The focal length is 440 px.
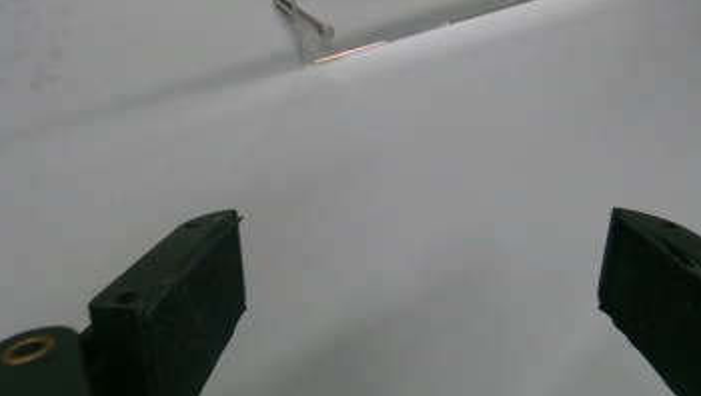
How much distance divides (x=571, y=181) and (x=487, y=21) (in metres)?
0.132

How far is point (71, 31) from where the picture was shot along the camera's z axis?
0.251 metres

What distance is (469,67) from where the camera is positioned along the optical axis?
9.26 inches

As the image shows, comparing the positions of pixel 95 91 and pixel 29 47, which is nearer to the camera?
pixel 95 91

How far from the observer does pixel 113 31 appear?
0.828ft

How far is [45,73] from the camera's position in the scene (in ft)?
0.745

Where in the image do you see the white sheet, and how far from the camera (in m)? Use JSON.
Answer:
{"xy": [401, 167], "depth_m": 0.188}

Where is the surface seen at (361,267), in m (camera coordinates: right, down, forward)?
(0.004, 0.025, 0.158)

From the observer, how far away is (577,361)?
0.444ft

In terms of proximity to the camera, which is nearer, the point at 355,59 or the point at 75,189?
the point at 75,189

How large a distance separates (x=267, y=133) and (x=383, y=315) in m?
0.101

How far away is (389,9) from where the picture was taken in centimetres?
27.4

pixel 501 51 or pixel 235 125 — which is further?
pixel 501 51

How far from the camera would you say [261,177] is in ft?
0.606

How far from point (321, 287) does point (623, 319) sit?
0.095 metres

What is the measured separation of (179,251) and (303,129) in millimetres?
132

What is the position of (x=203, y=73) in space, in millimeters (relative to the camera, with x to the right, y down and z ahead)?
(-75, -64, 229)

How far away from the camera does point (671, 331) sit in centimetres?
7.2
